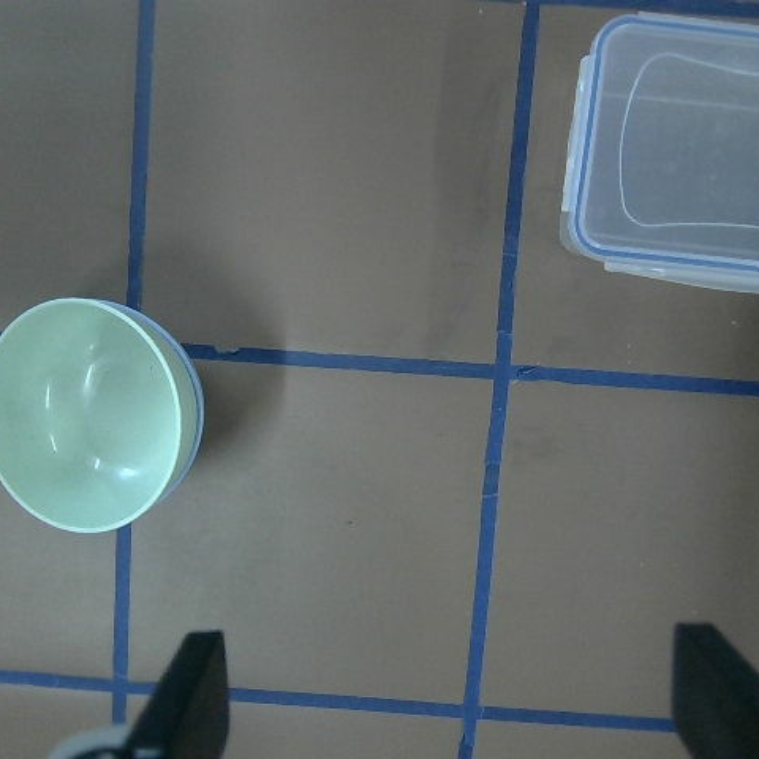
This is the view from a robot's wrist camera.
the green bowl located at [81, 415] sideways distance from gripper = left by 21.7cm
the green bowl located at [81, 415] forward separation from the gripper tips along the gripper's axis = 32.6cm
